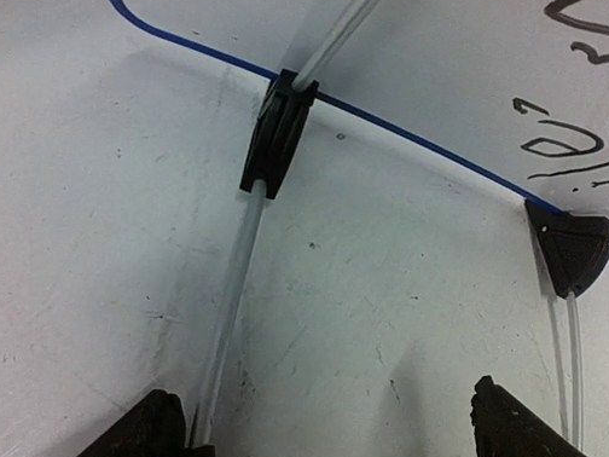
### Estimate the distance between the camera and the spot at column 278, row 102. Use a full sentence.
The spot at column 278, row 102 has a depth from the camera of 0.144 m.

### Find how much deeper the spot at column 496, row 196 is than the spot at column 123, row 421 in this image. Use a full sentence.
From the viewpoint, the spot at column 496, row 196 is farther than the spot at column 123, row 421 by approximately 0.137 m.

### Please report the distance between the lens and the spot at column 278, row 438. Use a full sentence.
The camera's distance to the spot at column 278, row 438 comes out to 0.111 m.

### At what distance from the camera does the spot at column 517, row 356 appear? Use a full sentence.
Seen from the camera, the spot at column 517, row 356 lies at a depth of 0.158 m.

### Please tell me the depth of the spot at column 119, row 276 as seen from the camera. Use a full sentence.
From the look of it, the spot at column 119, row 276 is 0.121 m from the camera.

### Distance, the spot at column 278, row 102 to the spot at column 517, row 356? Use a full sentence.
The estimated distance from the spot at column 517, row 356 to the spot at column 278, row 102 is 0.143 m.

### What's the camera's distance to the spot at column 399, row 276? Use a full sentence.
The camera depth at the spot at column 399, row 276 is 0.160 m.

